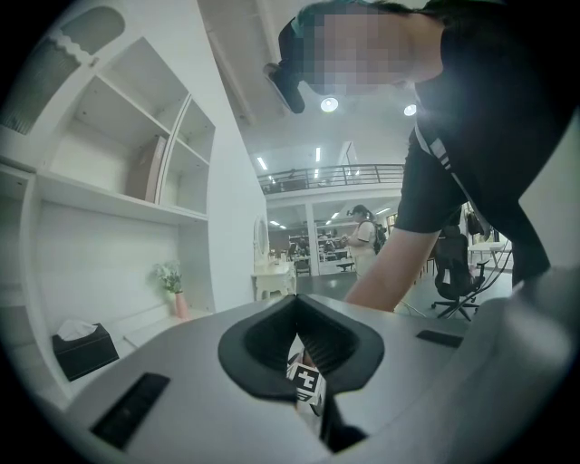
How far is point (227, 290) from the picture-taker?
1.112 m

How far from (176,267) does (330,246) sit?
17.536ft

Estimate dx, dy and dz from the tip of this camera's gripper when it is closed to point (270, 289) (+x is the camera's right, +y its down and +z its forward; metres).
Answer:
(-0.299, 0.771, 1.624)

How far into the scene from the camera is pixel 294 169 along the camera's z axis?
20.003 ft

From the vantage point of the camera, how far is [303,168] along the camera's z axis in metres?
6.058

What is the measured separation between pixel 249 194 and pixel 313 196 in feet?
11.366

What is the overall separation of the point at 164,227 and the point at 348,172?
242.88 inches

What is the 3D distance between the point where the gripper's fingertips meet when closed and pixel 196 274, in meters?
0.780

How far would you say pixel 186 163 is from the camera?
24.05 inches

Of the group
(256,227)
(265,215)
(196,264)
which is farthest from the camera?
(265,215)

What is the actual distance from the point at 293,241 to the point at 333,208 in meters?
2.239

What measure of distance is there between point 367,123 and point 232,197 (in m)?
6.866

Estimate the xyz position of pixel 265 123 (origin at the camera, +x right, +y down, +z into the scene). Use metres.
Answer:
(-1.138, -4.558, 5.050)

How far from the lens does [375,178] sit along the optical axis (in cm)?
491.7

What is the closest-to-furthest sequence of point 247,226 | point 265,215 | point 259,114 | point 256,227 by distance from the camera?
1. point 247,226
2. point 256,227
3. point 265,215
4. point 259,114

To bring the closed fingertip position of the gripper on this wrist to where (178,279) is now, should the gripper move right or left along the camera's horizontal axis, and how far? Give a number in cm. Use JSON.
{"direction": "left", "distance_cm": 56.7}

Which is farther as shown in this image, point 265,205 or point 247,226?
point 265,205

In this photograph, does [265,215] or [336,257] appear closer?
[265,215]

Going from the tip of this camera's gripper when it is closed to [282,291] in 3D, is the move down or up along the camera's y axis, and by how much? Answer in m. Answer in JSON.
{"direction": "down", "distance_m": 0.790}

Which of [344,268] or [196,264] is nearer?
[196,264]

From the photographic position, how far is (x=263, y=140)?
216.41 inches

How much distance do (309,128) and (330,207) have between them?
3.653 metres

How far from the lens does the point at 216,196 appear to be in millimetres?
1123

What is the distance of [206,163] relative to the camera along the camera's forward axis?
0.658 meters

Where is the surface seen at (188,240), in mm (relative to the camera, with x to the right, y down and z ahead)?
(-585, 70, 668)

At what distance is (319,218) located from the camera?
605.6cm

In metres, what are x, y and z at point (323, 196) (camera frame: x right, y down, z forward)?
(1.172, -1.221, 5.044)
